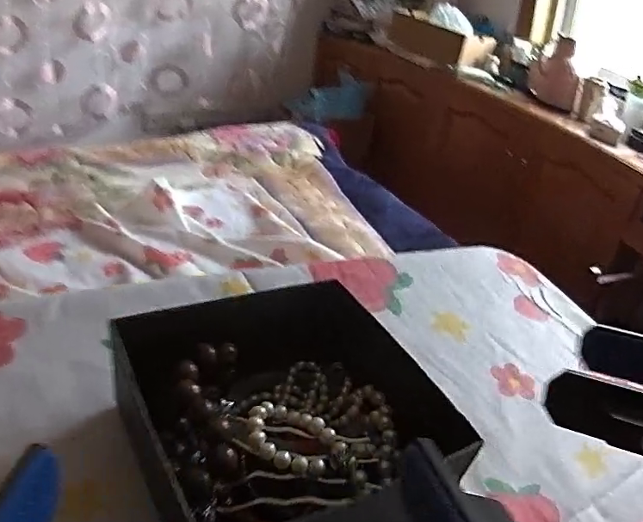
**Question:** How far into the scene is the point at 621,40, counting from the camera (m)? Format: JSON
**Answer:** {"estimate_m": 1.567}

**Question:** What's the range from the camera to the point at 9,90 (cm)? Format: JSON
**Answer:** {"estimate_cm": 160.2}

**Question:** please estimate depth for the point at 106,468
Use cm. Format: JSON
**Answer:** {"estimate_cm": 22.0}

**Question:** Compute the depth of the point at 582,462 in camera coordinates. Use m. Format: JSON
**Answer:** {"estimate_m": 0.281}

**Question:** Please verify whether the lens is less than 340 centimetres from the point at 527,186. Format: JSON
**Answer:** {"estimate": true}

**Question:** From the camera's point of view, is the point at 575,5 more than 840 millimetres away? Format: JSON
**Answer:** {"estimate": true}

